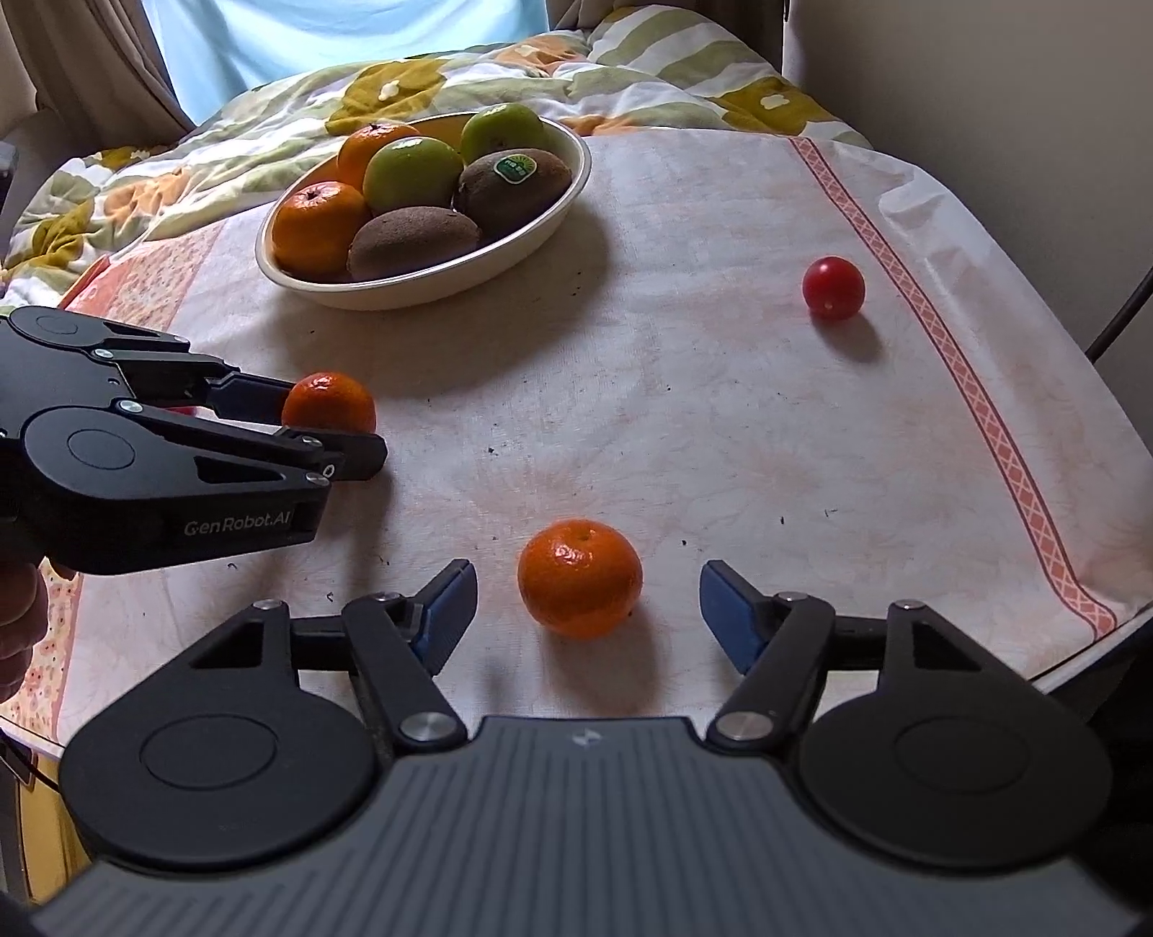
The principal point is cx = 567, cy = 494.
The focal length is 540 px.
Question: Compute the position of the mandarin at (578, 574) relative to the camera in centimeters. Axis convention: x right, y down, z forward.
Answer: -0.1, 3.7, 14.9

